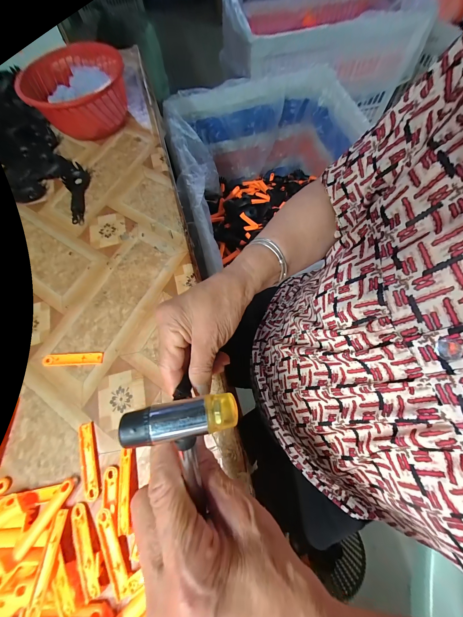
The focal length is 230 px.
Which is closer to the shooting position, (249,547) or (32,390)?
(249,547)

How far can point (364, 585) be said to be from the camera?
0.64 metres

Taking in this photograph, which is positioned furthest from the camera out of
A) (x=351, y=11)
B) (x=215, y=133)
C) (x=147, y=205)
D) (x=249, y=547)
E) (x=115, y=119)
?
(x=351, y=11)

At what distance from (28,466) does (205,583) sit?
0.27 metres

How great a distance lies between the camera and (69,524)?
0.24m

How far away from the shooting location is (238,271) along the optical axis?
0.742 feet

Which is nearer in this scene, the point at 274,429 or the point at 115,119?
the point at 274,429

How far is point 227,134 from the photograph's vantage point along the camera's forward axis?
104.7 centimetres

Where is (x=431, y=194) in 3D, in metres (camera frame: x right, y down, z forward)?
(0.132, -0.075, 0.154)

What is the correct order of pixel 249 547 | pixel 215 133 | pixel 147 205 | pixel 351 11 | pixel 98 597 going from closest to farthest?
pixel 249 547, pixel 98 597, pixel 147 205, pixel 215 133, pixel 351 11

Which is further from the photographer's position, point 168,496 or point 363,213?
point 363,213

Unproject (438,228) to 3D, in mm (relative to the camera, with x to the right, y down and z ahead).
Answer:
(134, -52, 151)

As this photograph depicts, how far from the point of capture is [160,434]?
11.7cm

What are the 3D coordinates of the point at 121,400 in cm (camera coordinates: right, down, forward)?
(-13.3, 11.1, 28.0)

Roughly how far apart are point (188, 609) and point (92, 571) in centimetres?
20.2

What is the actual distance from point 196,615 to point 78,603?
0.695 feet

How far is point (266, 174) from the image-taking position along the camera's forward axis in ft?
3.90

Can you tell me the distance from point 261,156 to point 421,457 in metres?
1.26

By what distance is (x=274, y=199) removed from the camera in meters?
0.81

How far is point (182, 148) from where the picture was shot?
768mm

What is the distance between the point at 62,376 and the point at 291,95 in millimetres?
1322

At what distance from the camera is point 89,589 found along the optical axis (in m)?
0.21

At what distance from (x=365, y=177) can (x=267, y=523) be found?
299 mm
